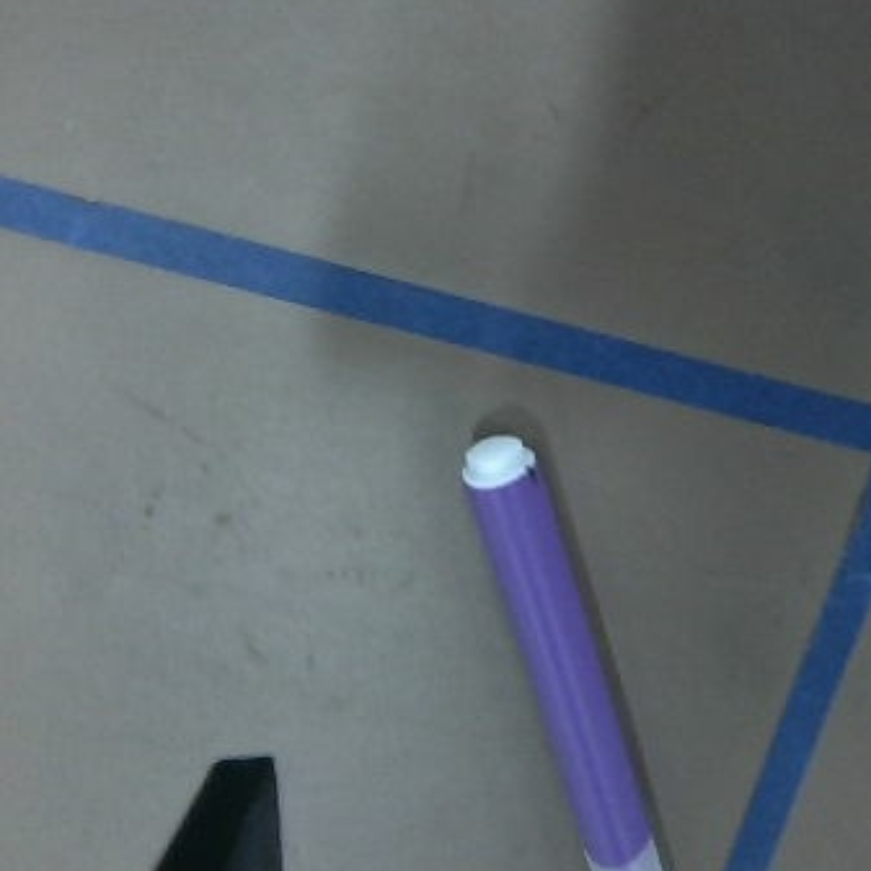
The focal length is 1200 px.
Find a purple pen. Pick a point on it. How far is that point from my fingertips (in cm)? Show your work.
Where the fingertips would meet: at (637, 778), depth ≈ 16.0 cm
Purple pen: at (569, 706), depth ≈ 25.5 cm
Ahead = object depth - fingertip depth = 25.5 - 16.0 = 9.5 cm
Right of the fingertips ≈ -0.7 cm
Down from the fingertips ≈ 1.9 cm
Straight-line distance = sqrt(ahead^2 + right^2 + down^2) = sqrt(9.5^2 + (-0.7)^2 + 1.9^2) = 9.7 cm
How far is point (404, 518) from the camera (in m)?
0.25
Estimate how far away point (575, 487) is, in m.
0.25
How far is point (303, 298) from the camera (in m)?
0.24
